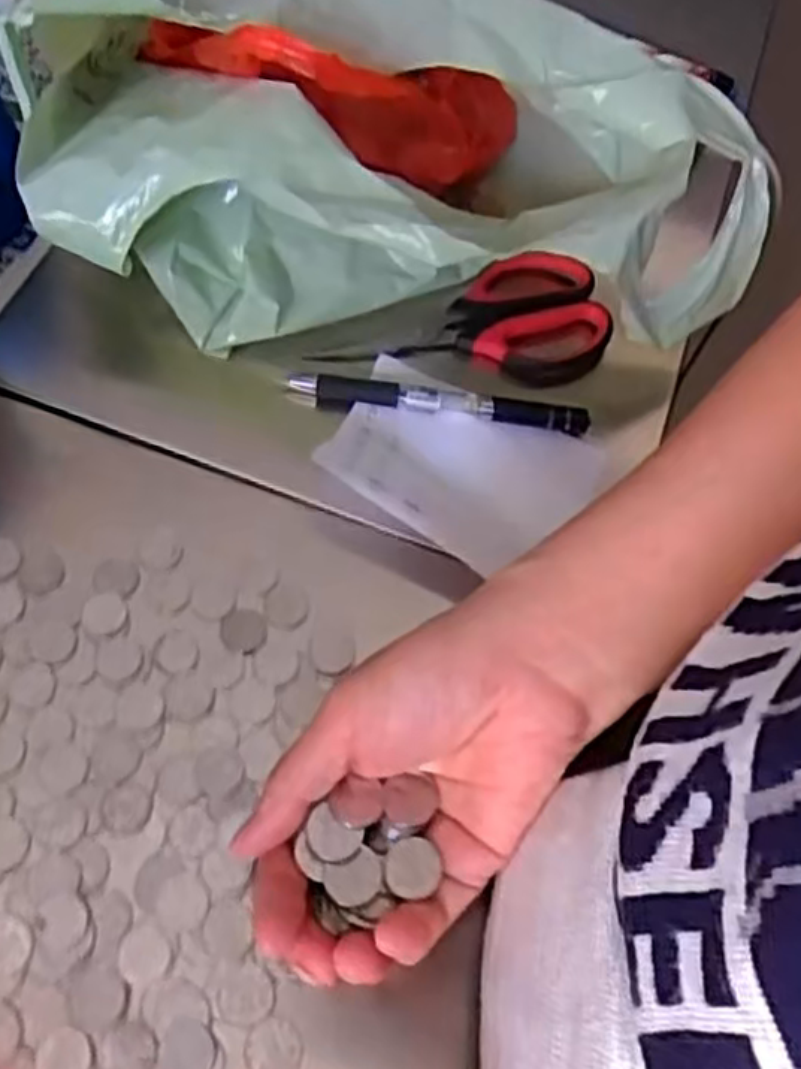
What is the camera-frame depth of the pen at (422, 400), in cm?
42.9
